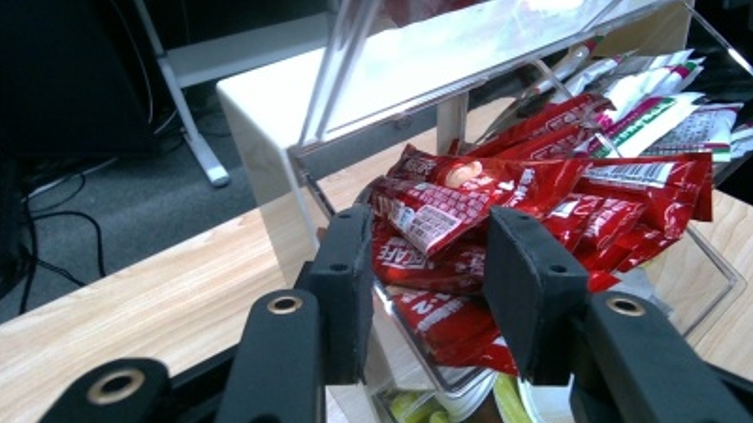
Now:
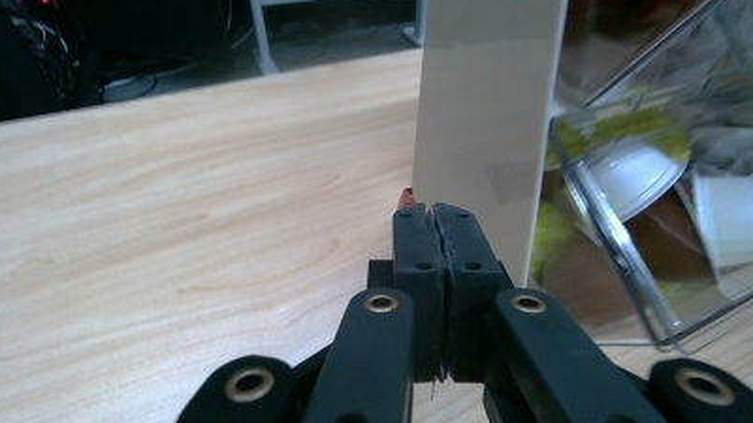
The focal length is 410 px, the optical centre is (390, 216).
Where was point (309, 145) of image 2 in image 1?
[221, 326]
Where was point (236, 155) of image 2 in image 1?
[154, 352]
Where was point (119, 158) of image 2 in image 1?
[39, 382]
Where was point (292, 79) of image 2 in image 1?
[202, 245]
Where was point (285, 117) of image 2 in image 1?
[197, 295]
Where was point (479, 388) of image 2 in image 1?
out of view
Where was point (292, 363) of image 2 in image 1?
out of view
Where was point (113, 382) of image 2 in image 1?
out of view
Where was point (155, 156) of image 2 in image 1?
[75, 371]
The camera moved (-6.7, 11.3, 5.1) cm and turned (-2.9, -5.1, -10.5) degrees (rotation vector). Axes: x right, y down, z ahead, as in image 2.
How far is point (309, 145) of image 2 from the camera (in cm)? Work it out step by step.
In image 1: (221, 326)
Lens distortion: small
Corrected for the turn = (221, 326) rotated by (2.9, 5.1, 10.5) degrees = (249, 273)
Disparity in y = 273 − 145 = 128 px
Pixels from centre = 273 − 216 = 57 px
Depth = (focal length × move down − pixels from centre × move ahead) ÷ disparity = (410 × 11.3 − 57 × 5.1) ÷ 128 = (4633 − 290.7) ÷ 128 = 4342.3 ÷ 128 = 33.9 cm
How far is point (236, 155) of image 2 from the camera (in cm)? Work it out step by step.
In image 1: (154, 352)
Lens distortion: small
Corrected for the turn = (154, 352) rotated by (2.9, 5.1, 10.5) degrees = (185, 285)
Disparity in y = 285 − 155 = 130 px
Pixels from centre = 285 − 216 = 69 px
Depth = (focal length × move down − pixels from centre × move ahead) ÷ disparity = (410 × 11.3 − 69 × 5.1) ÷ 130 = (4633 − 351.9) ÷ 130 = 4281.1 ÷ 130 = 32.9 cm
